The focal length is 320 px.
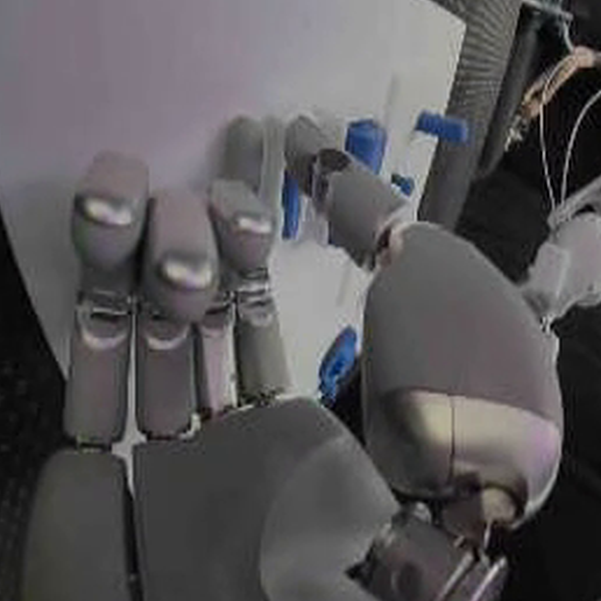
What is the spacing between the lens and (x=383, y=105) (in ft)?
0.655

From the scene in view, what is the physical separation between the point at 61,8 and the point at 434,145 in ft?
1.210

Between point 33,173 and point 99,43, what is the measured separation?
38 mm

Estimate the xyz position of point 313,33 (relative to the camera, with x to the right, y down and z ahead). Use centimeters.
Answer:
(0.7, -10.0, 12.5)

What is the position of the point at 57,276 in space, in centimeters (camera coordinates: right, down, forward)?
(-8.6, -0.3, 9.1)

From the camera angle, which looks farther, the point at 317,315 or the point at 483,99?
the point at 483,99

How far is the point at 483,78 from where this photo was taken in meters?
0.402

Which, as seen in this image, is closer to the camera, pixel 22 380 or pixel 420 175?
pixel 22 380

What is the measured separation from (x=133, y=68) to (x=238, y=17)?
0.145 feet

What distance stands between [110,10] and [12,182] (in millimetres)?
51

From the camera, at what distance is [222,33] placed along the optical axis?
0.094 m

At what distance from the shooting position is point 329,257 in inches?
9.66

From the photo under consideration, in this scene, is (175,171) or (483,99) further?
(483,99)

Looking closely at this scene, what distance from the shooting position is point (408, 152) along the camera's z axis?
0.871ft

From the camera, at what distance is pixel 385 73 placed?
0.184 meters

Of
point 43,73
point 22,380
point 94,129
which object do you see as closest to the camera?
point 43,73

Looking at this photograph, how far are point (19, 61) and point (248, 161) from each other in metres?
0.094

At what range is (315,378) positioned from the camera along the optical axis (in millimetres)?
374

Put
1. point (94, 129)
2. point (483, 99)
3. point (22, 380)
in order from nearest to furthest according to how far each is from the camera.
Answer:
point (94, 129), point (22, 380), point (483, 99)

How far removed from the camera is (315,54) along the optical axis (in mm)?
133

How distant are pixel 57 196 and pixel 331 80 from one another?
0.139 metres

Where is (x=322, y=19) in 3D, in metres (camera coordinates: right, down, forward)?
(0.012, -0.107, 0.124)

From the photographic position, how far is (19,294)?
0.285 feet
